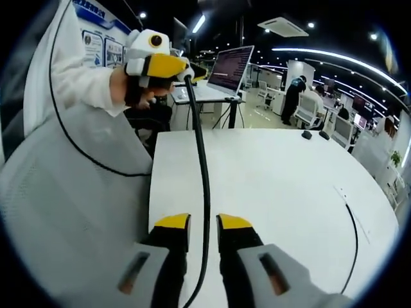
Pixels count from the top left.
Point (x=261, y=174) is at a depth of 36.7cm.
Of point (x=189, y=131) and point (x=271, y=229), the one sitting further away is point (x=189, y=131).
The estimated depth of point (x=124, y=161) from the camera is 27.5cm.
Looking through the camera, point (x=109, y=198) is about 19.5cm away.
